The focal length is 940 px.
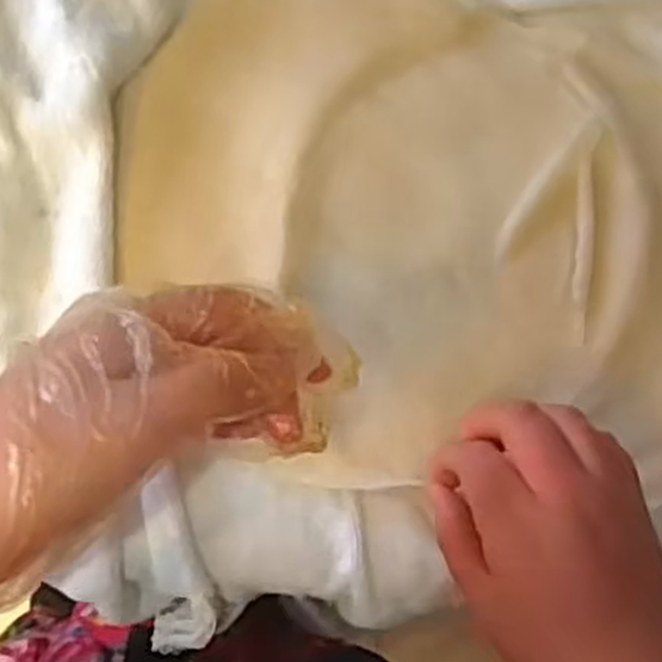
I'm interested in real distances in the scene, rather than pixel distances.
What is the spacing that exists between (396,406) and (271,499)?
71 mm

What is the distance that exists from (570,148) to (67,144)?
0.791 feet

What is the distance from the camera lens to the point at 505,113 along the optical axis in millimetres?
469

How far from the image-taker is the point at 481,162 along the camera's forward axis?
1.513ft

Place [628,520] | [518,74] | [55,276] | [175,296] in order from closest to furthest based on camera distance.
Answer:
[175,296] → [628,520] → [55,276] → [518,74]

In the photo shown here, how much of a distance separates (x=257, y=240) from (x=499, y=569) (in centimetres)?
18.3

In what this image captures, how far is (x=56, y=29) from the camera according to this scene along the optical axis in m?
0.427

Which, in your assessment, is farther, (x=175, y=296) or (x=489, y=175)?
(x=489, y=175)

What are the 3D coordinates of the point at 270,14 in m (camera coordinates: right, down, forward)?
(-0.029, -0.154, 0.458)

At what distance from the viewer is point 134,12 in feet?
1.439

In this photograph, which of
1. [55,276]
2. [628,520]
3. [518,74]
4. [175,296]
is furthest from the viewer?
[518,74]

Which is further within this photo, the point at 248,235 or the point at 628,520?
the point at 248,235

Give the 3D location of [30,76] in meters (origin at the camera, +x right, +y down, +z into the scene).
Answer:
(-0.133, -0.113, 0.426)

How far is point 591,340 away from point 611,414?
0.037 metres

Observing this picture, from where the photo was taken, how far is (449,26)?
47.7 centimetres

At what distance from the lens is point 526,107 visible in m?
0.471

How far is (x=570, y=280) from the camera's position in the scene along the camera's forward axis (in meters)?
0.456

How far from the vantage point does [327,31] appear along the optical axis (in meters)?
0.461

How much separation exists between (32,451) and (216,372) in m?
0.057

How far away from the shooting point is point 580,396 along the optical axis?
446 mm

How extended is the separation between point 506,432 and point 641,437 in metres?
0.102

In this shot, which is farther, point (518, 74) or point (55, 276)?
point (518, 74)

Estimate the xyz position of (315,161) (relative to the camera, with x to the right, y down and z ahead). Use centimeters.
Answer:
(-0.7, -8.1, 44.7)
